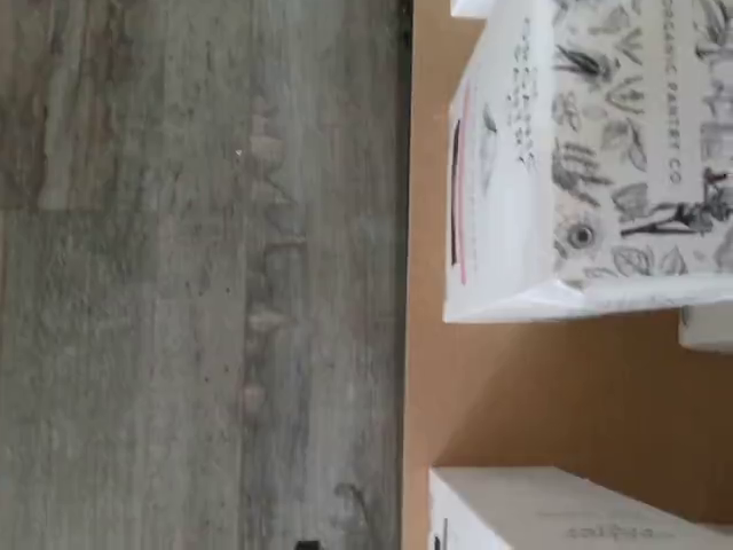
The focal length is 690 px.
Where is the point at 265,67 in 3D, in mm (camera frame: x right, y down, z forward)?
(-72, -141, 445)

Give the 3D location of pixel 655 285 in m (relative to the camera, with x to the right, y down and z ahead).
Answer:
(0.075, 0.000, 0.187)

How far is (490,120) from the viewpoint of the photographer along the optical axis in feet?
0.838

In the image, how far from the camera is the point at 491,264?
25.5 cm

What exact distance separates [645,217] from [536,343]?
0.187 meters

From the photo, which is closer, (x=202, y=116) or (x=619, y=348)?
(x=619, y=348)

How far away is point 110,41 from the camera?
43.9cm

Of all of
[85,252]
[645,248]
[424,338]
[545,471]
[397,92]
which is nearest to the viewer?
[645,248]

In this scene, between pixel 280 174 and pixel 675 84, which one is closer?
pixel 675 84

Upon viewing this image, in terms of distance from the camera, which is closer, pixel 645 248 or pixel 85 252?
pixel 645 248

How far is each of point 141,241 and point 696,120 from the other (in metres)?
0.332

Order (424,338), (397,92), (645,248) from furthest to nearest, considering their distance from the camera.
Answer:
(397,92) → (424,338) → (645,248)

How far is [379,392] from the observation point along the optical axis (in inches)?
16.87

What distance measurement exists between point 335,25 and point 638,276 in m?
0.332

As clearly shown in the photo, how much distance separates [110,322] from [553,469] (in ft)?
0.880

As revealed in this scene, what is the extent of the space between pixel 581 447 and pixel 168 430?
0.776 feet

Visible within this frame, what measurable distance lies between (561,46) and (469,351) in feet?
0.648

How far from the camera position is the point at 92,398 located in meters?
0.413

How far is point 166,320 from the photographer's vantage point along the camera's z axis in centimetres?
42.1

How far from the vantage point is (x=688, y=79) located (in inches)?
7.45

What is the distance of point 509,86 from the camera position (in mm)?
230

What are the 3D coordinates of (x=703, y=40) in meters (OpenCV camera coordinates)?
(0.090, -0.068, 0.191)

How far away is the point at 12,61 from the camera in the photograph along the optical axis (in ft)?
1.423
